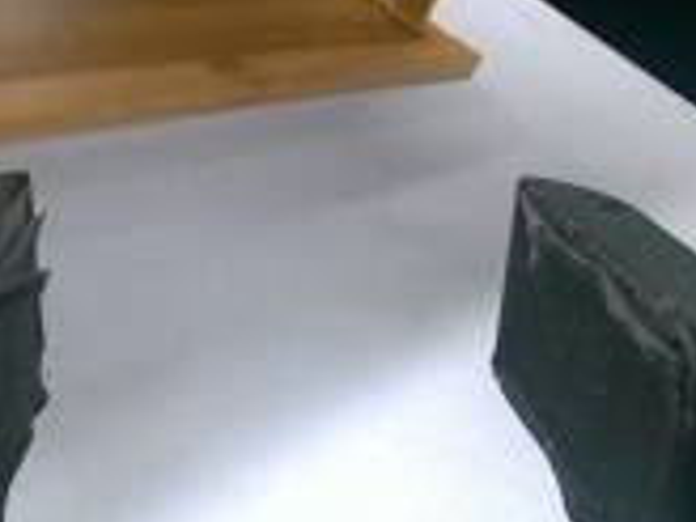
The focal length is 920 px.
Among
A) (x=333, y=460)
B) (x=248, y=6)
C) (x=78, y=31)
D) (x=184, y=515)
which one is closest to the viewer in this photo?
(x=184, y=515)

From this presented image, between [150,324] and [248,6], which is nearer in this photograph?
[150,324]

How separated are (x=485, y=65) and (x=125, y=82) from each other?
23.6 cm

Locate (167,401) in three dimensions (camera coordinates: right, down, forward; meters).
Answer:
(-0.047, 0.036, 0.233)

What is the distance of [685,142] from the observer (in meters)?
0.531

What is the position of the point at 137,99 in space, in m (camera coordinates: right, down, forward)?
(-0.074, -0.056, 0.316)

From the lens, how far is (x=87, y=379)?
226 mm

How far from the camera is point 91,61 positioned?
1.085ft

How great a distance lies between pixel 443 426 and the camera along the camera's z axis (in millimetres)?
273

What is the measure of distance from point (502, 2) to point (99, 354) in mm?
430

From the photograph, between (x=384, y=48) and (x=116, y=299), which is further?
(x=384, y=48)

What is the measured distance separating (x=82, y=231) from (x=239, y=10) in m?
0.185

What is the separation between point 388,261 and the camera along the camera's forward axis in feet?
1.059

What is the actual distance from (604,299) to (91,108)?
0.242 meters

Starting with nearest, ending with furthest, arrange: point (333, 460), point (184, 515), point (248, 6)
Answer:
point (184, 515) < point (333, 460) < point (248, 6)

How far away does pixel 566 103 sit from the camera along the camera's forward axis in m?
0.502

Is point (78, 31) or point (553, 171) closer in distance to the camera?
point (78, 31)

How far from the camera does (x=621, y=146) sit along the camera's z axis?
1.607 feet

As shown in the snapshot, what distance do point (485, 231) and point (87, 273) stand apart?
6.69 inches

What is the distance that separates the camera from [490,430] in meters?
0.281

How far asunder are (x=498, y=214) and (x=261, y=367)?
159 millimetres

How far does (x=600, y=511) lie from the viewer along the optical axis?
93mm

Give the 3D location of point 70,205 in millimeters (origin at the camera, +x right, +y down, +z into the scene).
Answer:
(-84, -17, 271)
